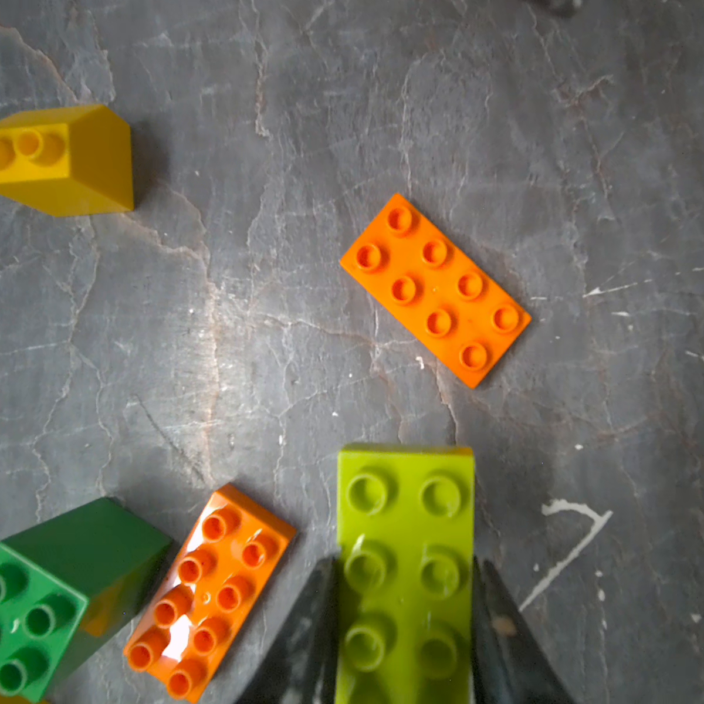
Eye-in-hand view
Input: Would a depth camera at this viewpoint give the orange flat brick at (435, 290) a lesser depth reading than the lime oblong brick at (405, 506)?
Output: no
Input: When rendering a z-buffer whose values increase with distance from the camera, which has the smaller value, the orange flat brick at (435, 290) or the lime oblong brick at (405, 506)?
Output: the lime oblong brick
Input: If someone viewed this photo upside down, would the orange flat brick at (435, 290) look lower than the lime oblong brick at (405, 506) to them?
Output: yes
